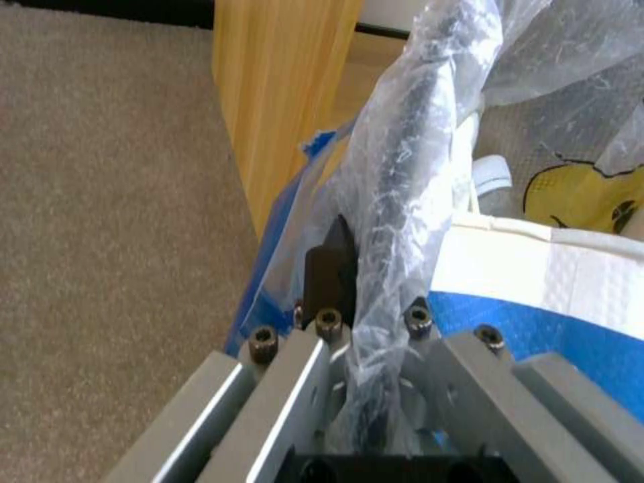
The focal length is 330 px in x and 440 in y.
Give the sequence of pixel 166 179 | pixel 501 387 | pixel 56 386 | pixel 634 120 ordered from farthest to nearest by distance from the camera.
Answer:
pixel 166 179, pixel 56 386, pixel 634 120, pixel 501 387

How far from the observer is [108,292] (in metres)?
0.372

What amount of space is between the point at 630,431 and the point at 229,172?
0.517 m

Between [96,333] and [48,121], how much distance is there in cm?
27.8

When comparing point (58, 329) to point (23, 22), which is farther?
point (23, 22)

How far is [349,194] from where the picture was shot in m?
0.126

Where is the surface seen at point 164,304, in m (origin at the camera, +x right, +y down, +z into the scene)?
(-0.185, 0.054, 0.385)

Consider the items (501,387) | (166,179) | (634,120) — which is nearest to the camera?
(501,387)

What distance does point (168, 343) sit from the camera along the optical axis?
36.5 centimetres

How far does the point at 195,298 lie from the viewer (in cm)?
40.2

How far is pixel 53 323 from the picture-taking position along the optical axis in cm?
34.0

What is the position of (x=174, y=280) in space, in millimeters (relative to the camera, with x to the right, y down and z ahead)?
(-181, 33, 405)

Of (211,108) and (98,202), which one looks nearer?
(98,202)

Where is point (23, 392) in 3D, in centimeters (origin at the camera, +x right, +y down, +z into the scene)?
(-27.9, 10.4, 30.4)

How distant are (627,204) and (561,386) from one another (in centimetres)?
18.5

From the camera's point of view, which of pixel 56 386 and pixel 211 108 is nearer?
pixel 56 386

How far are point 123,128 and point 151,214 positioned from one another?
0.464ft

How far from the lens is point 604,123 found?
7.11 inches

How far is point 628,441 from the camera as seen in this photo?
0.062m

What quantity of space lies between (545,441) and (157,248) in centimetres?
43.9

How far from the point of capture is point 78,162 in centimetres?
44.6

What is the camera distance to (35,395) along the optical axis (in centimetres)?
30.5

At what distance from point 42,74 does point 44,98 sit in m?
0.047
